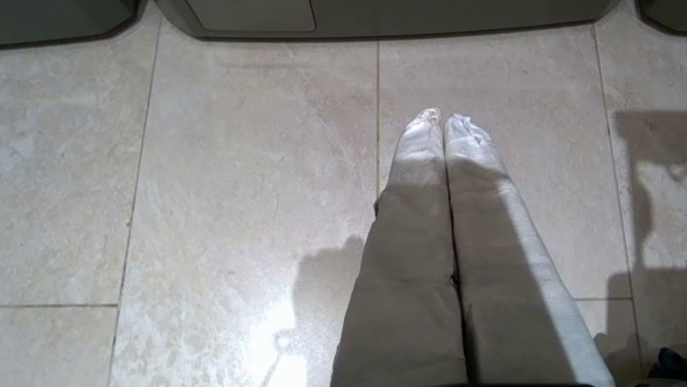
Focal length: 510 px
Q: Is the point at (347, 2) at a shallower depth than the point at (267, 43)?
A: yes
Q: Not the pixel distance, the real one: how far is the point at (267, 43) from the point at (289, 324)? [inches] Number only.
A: 16.0
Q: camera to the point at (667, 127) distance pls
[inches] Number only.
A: 27.3
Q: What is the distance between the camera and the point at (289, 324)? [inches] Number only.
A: 26.8
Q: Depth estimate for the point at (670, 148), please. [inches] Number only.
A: 27.1
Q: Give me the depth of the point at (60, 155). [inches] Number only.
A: 30.0
